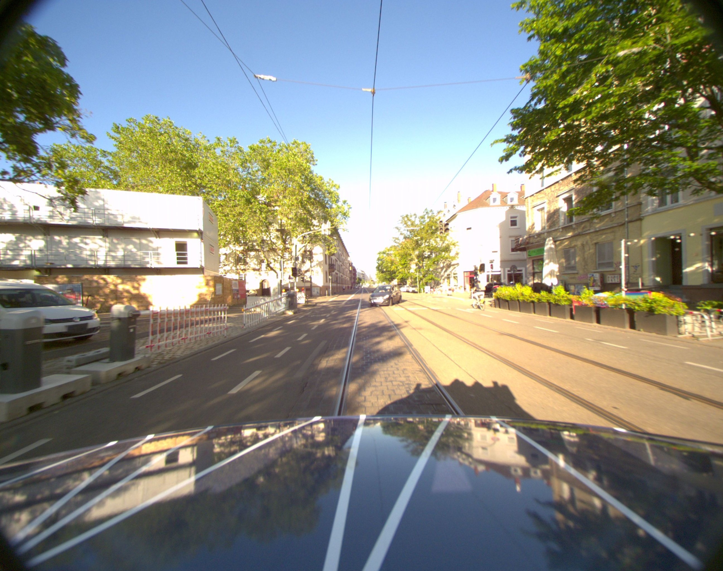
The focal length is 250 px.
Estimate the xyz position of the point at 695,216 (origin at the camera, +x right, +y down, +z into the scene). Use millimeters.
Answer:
(14609, -3132, 11139)

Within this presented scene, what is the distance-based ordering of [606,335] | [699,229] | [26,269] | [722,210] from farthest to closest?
[26,269] > [699,229] > [722,210] > [606,335]

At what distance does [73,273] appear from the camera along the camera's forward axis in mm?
17484

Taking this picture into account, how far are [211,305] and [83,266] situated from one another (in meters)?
8.65

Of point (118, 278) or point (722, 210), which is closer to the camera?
point (722, 210)

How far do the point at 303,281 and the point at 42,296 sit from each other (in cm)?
3377

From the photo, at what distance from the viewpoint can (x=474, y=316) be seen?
12379mm

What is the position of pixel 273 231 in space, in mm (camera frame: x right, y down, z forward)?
(-13036, -8204, 36983)

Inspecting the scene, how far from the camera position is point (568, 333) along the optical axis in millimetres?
7809

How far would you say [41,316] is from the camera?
264 inches

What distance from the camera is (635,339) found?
7.00 m

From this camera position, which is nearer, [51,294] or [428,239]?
[51,294]

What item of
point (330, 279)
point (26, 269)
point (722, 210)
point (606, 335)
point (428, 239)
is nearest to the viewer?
point (606, 335)

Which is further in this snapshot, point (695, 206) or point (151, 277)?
point (151, 277)

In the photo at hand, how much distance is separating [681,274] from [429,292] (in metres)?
28.6

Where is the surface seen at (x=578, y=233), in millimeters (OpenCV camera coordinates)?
(14475, -3677, 17012)

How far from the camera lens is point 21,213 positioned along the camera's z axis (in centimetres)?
1662

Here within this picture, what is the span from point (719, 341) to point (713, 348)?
60 cm

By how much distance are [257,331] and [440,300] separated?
56.0ft

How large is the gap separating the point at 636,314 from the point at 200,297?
75.6 ft

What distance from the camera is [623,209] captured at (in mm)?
14090

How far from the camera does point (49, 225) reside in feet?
54.5

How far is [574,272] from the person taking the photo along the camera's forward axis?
1751 centimetres
